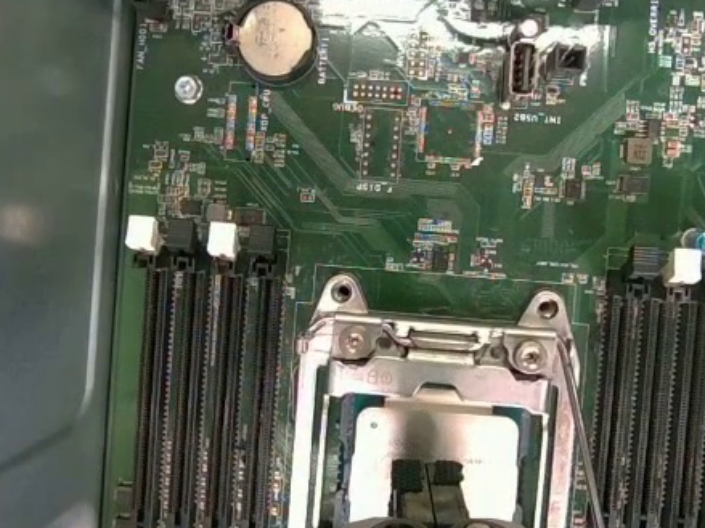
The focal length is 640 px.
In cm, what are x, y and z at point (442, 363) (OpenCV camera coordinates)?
(2.4, 2.6, 16.7)

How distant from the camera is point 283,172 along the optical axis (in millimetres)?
175

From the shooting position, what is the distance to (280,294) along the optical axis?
0.573 feet

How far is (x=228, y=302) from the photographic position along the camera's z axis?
175mm

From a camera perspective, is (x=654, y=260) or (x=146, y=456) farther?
(x=146, y=456)

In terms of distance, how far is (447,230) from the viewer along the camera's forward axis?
0.565ft

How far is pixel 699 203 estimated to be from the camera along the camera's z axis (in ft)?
0.55

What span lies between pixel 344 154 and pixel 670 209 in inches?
3.53

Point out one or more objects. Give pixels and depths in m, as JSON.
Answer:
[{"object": "green motherboard", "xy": [410, 140], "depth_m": 0.172}, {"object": "silvery cpu cover", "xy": [313, 451], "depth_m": 0.175}]

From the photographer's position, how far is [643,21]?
0.543 ft

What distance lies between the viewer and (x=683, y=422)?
0.17m

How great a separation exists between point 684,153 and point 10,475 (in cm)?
18.2

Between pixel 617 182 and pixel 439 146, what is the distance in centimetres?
4.9

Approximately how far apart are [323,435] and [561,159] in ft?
0.32

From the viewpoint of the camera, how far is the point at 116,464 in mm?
181

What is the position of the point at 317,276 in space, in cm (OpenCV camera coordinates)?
(-0.9, 0.3, 17.6)

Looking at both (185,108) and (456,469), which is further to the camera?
(185,108)

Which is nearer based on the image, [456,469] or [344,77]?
[456,469]
